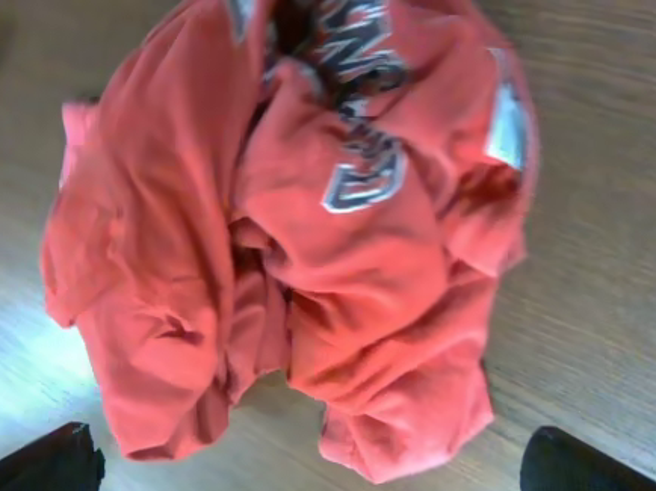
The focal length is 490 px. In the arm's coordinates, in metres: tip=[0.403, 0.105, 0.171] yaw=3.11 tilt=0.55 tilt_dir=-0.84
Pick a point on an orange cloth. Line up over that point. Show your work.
Orange cloth: pixel (292, 242)
Spot straight below the gripper: (435, 333)
Error right in the picture ≈ -0.050 m
Error up in the picture ≈ 0.042 m
Picture right, in the arm's axes = (cos(yaw), sin(yaw)) = (cos(3.11), sin(3.11)) = (-1.000, 0.032)
Picture up, in the arm's axes = (-sin(yaw), cos(yaw)) = (-0.032, -1.000)
Move = error right · picture right + error up · picture up = -0.050 · (-1.000, 0.032) + 0.042 · (-0.032, -1.000) = (0.049, -0.044) m
Goal = tip + move = (0.403, 0.105) + (0.049, -0.044) = (0.452, 0.061) m
Length of the move = √(0.049² + (-0.044)²) = 0.066 m
Lined up before moving (within 0.02 m)? 0.066 ≥ 0.02, so no
